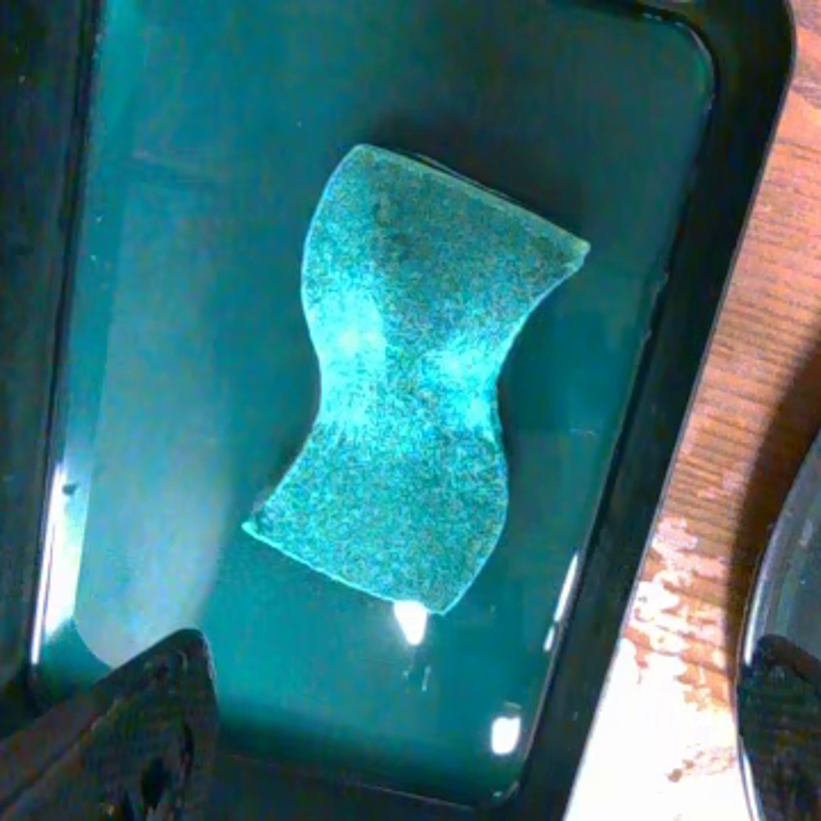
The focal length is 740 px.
<question>how much further forward from the fingertips to the dark green sponge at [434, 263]
[A] 13 centimetres
[B] 41 centimetres
[C] 23 centimetres</question>
<answer>[A]</answer>
<question>Is the tool tip left of the dark green sponge?
[A] Yes
[B] No</question>
<answer>[B]</answer>
